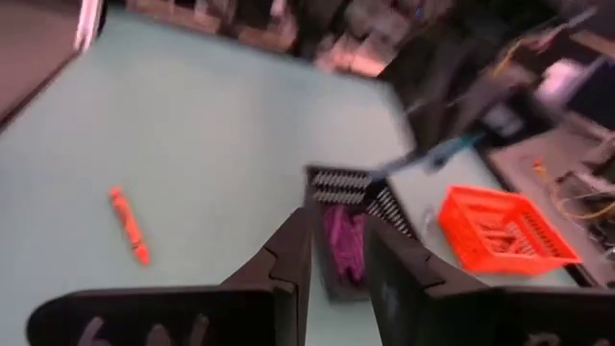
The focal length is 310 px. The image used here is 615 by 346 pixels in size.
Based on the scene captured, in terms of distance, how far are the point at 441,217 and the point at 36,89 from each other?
544mm

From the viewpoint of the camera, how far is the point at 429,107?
0.733ft

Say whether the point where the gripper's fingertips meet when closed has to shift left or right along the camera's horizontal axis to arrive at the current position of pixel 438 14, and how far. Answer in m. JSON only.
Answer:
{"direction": "right", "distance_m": 0.081}

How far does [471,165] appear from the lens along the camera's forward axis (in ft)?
1.98

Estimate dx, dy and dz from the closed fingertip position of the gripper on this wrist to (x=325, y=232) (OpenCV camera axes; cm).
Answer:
(0.2, 3.9, 19.8)

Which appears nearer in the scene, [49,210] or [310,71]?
[49,210]

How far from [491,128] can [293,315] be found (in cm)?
23.9

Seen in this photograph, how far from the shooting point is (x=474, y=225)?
0.38m

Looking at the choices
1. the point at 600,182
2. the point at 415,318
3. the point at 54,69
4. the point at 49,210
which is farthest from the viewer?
the point at 600,182

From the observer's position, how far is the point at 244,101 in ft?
1.69

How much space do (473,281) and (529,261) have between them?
394 millimetres

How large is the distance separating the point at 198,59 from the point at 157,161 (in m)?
0.30

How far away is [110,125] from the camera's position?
14.71 inches

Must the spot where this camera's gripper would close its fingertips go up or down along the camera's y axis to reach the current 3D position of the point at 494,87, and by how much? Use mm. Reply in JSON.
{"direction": "up", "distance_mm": 82}

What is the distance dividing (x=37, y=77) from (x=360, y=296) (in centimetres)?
47.8

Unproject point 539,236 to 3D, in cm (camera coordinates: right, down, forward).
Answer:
(32.2, 8.9, 43.7)

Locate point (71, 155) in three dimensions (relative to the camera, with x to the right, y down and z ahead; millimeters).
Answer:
(-252, -20, 323)

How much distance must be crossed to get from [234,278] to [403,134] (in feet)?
1.93

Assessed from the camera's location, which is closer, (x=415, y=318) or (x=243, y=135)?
(x=415, y=318)

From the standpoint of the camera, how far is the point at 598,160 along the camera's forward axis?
313.8 centimetres

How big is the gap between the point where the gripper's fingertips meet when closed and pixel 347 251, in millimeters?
223

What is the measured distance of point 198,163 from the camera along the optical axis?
37.4 cm

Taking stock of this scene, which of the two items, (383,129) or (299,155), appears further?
(383,129)

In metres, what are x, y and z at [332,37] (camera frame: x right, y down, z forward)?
(0.045, -0.290, 0.662)

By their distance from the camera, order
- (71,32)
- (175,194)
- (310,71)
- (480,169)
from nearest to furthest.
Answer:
(175,194) → (71,32) → (480,169) → (310,71)

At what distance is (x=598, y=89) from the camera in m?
3.89

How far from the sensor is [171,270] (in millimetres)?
265
